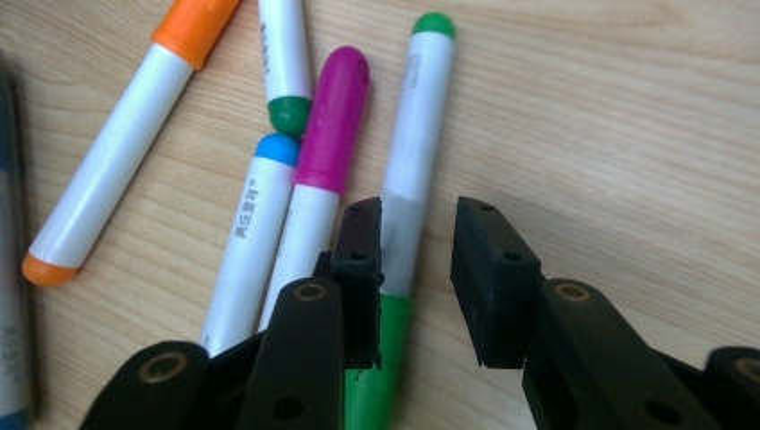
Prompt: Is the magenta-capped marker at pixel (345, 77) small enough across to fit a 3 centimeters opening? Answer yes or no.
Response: yes

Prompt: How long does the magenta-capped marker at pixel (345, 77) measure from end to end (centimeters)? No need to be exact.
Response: around 5 centimeters

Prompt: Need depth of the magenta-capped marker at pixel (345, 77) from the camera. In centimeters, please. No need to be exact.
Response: around 12 centimeters

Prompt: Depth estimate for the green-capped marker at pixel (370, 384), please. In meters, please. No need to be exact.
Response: around 0.11 meters

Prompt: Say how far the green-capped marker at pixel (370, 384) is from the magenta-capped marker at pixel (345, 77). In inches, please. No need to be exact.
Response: around 4 inches

